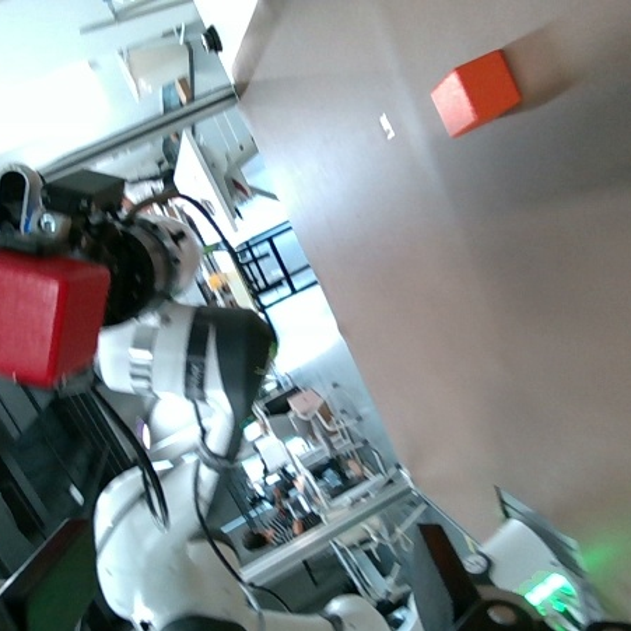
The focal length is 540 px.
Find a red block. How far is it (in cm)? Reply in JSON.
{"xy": [27, 314], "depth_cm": 22.2}
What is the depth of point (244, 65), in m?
1.152
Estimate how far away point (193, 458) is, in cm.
50.3
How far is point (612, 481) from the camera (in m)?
0.621
